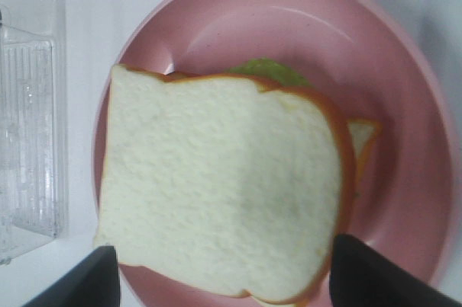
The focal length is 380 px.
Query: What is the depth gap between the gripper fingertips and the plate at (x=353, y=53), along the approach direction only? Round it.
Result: Something like 8cm.
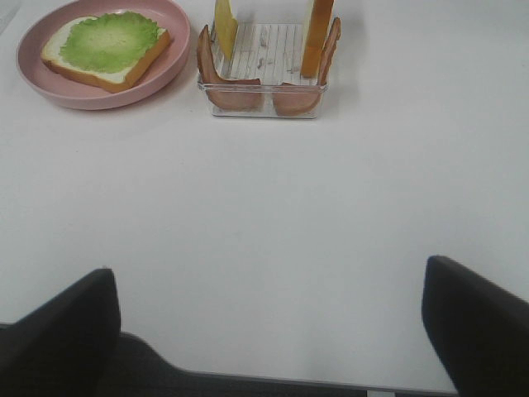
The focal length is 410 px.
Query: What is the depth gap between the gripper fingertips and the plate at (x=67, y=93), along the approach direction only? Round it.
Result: Something like 38cm.
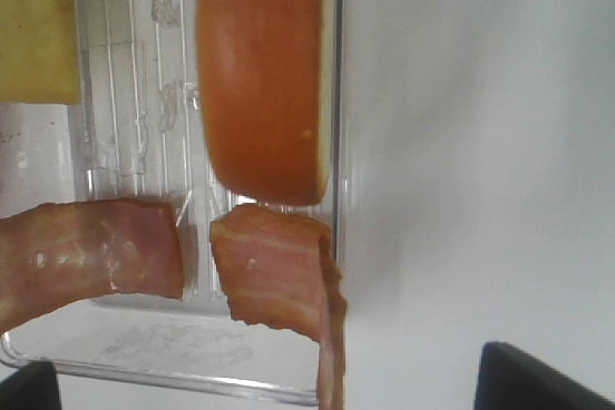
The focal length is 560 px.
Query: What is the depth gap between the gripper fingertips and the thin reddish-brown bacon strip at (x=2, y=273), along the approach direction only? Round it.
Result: Something like 9cm.
